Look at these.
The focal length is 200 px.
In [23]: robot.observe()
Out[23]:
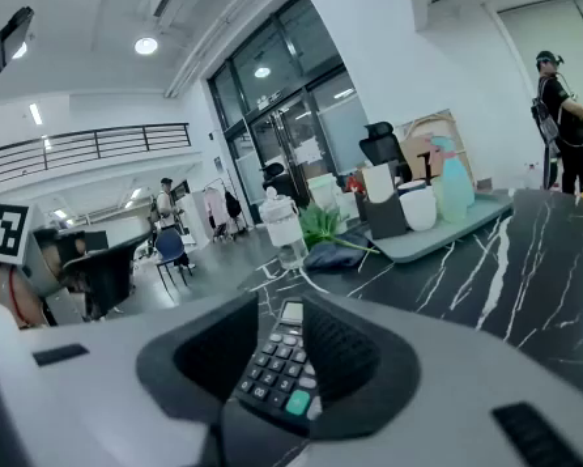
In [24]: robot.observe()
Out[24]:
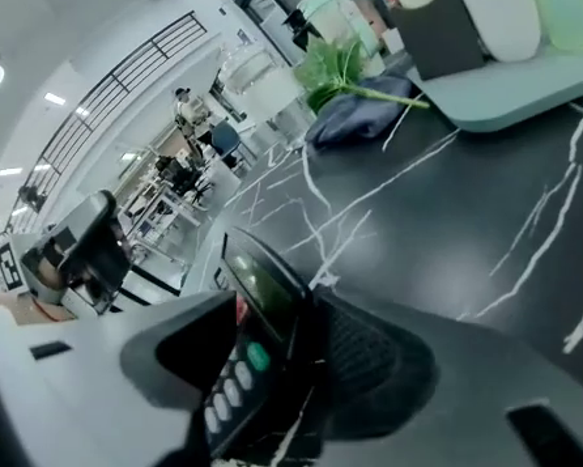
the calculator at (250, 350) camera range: 0.10 m
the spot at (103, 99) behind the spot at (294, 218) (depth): 2.18 m
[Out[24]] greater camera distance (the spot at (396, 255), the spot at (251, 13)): the spot at (251, 13)
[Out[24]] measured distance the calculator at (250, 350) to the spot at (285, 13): 4.67 m
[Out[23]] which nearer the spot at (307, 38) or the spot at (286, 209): the spot at (286, 209)
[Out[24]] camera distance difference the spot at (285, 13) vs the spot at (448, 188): 2.21 m
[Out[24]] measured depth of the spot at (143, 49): 2.36 m
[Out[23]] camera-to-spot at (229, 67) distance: 3.73 m
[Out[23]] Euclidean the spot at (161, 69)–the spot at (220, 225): 4.42 m
